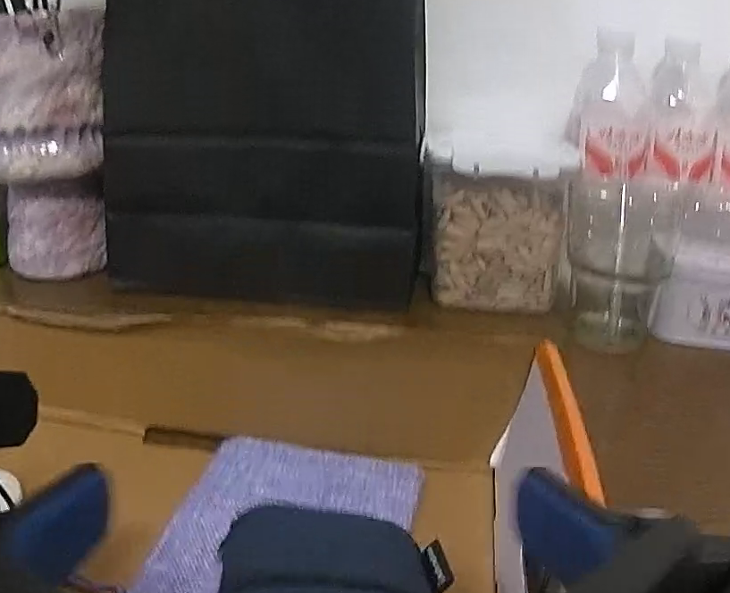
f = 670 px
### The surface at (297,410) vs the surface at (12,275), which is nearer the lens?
The surface at (297,410).

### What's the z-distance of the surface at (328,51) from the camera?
45.7 cm.

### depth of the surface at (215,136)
49.2 cm.

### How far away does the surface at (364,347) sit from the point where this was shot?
29.7 cm.

